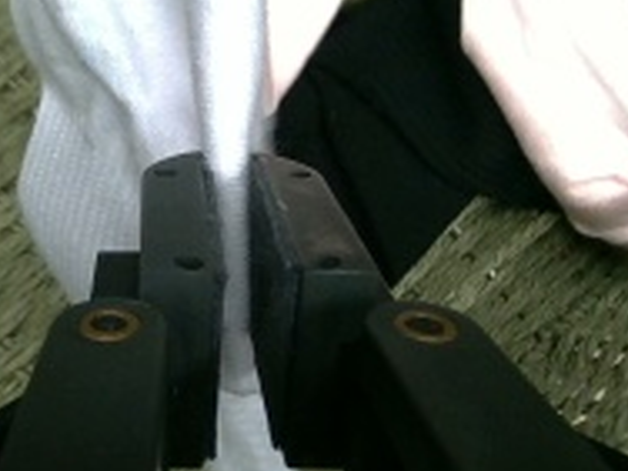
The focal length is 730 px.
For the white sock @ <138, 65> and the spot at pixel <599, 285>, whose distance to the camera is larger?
spot at pixel <599, 285>

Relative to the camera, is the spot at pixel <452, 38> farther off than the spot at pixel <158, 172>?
yes

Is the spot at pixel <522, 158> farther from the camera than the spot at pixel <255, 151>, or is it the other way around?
spot at pixel <522, 158>

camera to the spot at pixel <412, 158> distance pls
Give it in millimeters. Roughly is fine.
234

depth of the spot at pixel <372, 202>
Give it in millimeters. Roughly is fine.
230

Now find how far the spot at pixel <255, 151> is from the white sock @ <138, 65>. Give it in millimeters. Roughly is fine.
35

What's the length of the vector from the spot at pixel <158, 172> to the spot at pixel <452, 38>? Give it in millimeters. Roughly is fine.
130

